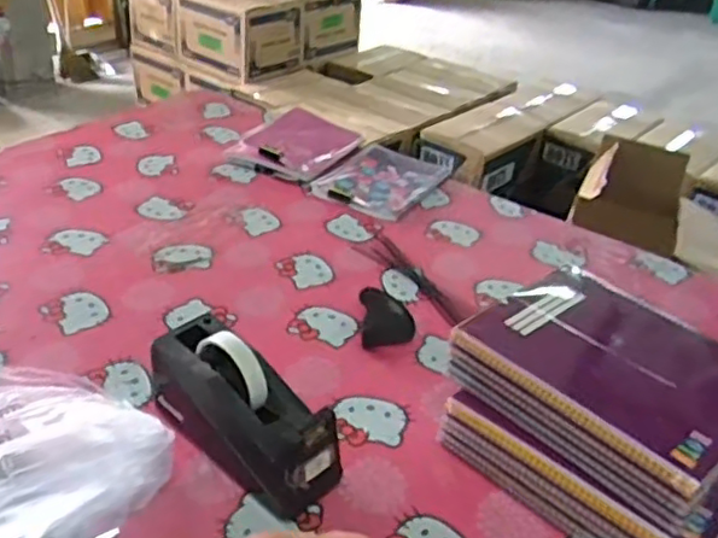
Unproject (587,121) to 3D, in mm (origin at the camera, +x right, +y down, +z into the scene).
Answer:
(816, -532, 2672)

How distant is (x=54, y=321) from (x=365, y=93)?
2219mm

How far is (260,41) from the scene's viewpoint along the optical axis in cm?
276.4

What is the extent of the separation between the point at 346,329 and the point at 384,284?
11.9 centimetres

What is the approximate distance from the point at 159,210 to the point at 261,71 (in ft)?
6.087

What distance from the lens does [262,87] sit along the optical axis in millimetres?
2719

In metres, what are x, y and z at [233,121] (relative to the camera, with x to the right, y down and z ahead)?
(-0.243, -0.286, 1.405)

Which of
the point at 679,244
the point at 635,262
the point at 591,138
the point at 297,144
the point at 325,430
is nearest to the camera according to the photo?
the point at 325,430

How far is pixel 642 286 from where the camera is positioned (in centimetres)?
104.6

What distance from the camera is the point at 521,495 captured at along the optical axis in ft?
2.336

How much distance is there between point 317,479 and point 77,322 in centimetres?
38.6

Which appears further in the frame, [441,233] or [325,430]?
[441,233]

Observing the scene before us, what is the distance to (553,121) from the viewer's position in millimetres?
2669

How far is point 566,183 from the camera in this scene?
255.4 centimetres

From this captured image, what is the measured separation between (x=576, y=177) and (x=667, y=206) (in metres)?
0.394

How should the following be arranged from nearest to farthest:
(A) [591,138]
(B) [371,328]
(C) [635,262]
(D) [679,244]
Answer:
1. (B) [371,328]
2. (C) [635,262]
3. (D) [679,244]
4. (A) [591,138]

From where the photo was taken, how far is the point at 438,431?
761 millimetres

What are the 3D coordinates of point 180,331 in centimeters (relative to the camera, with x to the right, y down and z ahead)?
(-17.8, 6.2, 72.5)

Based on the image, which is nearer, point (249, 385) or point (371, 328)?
point (249, 385)

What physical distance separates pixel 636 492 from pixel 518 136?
6.815ft

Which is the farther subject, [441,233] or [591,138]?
[591,138]

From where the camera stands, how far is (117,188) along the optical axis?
1.148 meters

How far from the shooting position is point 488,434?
0.716 meters
